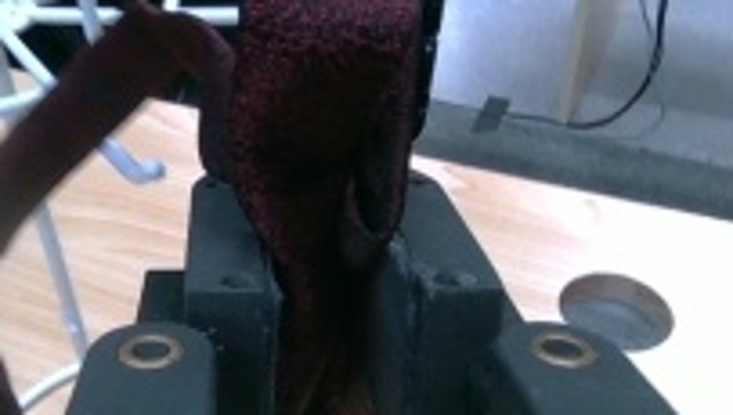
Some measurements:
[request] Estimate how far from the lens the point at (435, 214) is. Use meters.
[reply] 0.096 m
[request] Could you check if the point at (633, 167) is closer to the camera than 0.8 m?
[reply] no
